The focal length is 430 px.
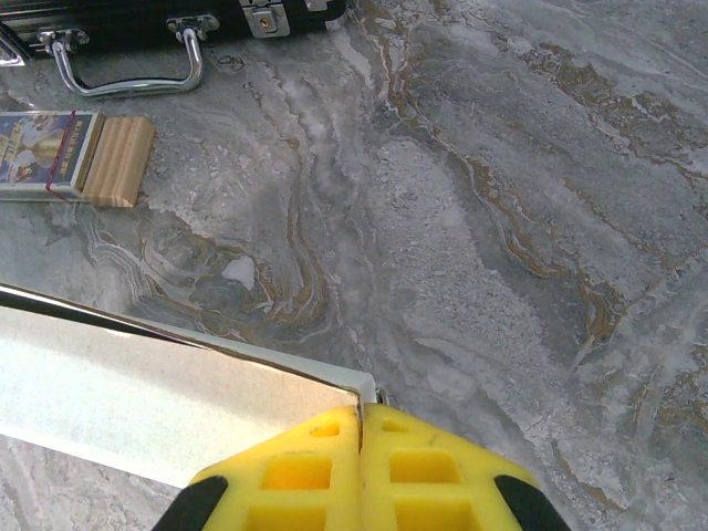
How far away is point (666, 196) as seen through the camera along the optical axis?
0.789 feet

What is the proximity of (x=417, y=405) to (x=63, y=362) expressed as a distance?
16.0 cm

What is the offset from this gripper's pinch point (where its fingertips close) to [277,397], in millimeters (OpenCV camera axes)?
(-19, -5, 6)

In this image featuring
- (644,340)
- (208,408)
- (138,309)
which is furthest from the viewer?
(138,309)

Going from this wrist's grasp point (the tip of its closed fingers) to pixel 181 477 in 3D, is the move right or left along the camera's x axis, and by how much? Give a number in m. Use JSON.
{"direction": "left", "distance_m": 0.043}

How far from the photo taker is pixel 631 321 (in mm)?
221

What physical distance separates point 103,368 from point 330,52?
10.52 inches

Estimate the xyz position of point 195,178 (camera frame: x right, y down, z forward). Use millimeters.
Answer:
(-105, -57, 281)

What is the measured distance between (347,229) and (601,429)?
16.7 cm

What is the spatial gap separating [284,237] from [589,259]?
0.172m

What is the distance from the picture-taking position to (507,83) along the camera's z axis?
27.8cm

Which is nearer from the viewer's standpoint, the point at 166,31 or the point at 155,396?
the point at 155,396

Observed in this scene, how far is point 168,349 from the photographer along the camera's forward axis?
10.6cm

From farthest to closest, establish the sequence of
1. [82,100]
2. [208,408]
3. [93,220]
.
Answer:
1. [82,100]
2. [93,220]
3. [208,408]

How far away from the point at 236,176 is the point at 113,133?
88 millimetres

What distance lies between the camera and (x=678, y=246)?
0.757 ft

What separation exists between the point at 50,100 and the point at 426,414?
1.134 feet

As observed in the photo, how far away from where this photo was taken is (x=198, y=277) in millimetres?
258

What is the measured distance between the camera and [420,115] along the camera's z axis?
277 millimetres

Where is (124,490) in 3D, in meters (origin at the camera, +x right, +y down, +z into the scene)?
(-0.120, 0.117, 0.222)

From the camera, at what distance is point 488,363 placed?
0.223 meters

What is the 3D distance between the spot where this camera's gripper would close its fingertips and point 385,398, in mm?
133

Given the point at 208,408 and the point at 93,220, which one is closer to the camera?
the point at 208,408

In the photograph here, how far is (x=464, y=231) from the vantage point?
0.248m

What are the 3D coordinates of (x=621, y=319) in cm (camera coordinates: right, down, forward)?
(13.8, 2.8, 22.2)

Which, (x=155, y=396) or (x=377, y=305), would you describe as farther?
(x=377, y=305)

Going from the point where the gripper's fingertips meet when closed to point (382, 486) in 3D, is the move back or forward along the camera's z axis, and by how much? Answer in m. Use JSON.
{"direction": "back", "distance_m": 0.031}
